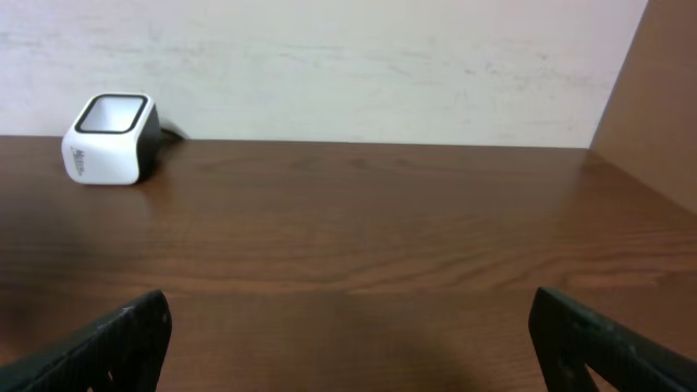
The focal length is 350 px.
Should the TCP slide left or right to align with the scanner at (107, 140)? Tell me briefly.
Answer:
Left!
